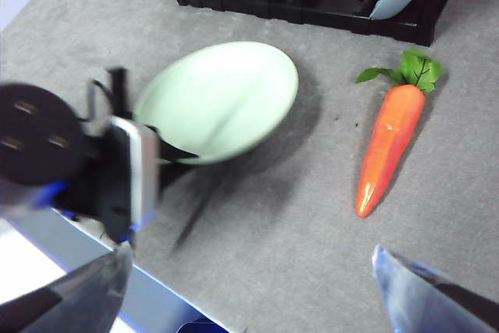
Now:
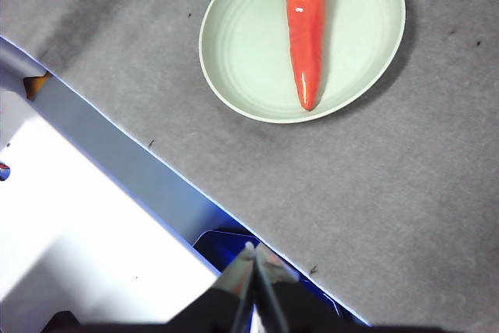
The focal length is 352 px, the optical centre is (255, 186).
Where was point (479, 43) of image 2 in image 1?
[357, 124]
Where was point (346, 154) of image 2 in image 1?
[265, 223]
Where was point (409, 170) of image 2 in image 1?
[316, 230]
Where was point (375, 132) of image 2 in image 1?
[287, 202]
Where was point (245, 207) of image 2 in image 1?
[184, 281]
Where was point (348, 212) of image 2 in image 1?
[270, 274]
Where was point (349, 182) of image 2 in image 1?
[269, 246]
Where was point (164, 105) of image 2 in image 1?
hidden
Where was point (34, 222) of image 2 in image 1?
out of view
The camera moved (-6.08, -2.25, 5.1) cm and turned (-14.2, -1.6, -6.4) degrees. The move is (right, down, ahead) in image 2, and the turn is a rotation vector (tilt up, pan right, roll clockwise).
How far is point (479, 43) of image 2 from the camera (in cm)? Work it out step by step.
Match in image 1: (357, 124)
Lens distortion: small
With the camera's turn undone = (357, 124) rotated by (14.2, 1.6, 6.4) degrees = (388, 41)
Parallax in x = 388 - 479 = -91 px
Pixels from centre = 388 - 255 = 133 px
Depth = (focal length * move right - pixels from centre * move ahead) / parallax = (352 * (-6.08) - 133 * 5.1) / (-91) = (-2140.16 - 678.3) / (-91) = -2818.46 / (-91) = 31.0 cm
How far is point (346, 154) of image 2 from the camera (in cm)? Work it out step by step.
Match in image 1: (265, 223)
Lens distortion: small
With the camera's turn undone = (265, 223) rotated by (14.2, 1.6, 6.4) degrees = (276, 137)
Parallax in x = 276 - 346 = -70 px
Pixels from centre = 276 - 255 = 21 px
Depth = (focal length * move right - pixels from centre * move ahead) / parallax = (352 * (-6.08) - 21 * 5.1) / (-70) = (-2140.16 - 107.1) / (-70) = -2247.26 / (-70) = 32.1 cm
